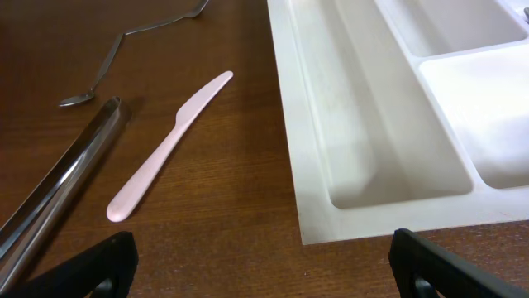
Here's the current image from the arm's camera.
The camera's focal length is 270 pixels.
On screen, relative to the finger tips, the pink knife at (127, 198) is higher.
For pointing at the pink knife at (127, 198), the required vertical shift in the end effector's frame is down.
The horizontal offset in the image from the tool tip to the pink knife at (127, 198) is 11 centimeters left.
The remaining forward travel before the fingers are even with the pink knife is 11 centimeters.
